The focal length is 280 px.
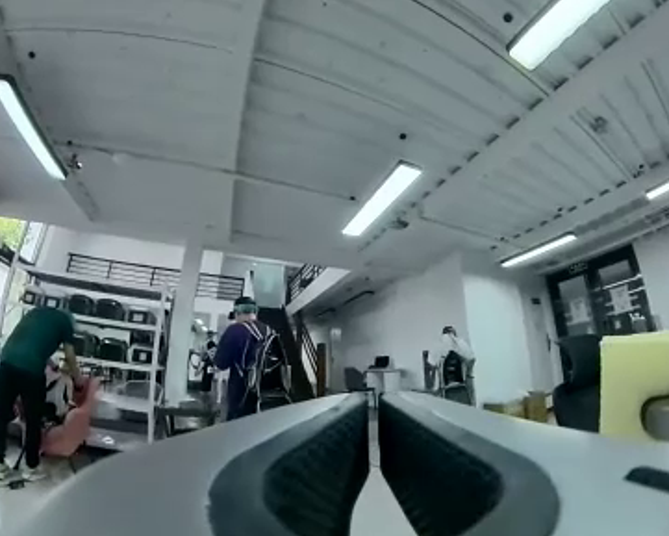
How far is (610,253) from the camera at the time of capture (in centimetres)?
347.5

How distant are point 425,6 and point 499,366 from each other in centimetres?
429.0

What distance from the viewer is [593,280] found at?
12.116 feet

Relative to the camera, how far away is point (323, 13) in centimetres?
121.7

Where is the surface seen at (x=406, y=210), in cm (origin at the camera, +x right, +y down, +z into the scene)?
(84.5, -68.1, 317.1)

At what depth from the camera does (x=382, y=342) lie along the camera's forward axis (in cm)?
525.1

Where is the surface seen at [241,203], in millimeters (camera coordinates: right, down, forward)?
(-1065, -732, 3112)

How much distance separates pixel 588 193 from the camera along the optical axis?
2514 mm

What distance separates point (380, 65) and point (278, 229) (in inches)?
99.69

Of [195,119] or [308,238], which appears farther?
[308,238]

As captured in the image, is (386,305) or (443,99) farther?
(386,305)

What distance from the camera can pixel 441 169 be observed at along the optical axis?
244.2 cm

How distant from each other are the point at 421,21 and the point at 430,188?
5.644ft

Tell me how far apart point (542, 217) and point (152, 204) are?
498.8 cm

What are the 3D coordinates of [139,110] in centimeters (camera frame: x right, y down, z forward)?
(-154.6, -119.6, 180.6)

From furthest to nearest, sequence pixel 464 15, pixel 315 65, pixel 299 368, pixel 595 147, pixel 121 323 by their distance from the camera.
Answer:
pixel 299 368 → pixel 121 323 → pixel 595 147 → pixel 315 65 → pixel 464 15

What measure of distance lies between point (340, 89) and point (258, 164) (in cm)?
109.3

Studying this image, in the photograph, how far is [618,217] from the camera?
2.76 m

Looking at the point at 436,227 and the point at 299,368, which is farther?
the point at 299,368

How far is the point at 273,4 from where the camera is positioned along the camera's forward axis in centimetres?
116.7

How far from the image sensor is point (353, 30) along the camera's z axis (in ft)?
4.28

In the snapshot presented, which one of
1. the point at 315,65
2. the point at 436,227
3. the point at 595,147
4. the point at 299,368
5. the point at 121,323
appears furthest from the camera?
the point at 299,368

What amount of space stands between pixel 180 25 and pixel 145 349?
9.595 feet
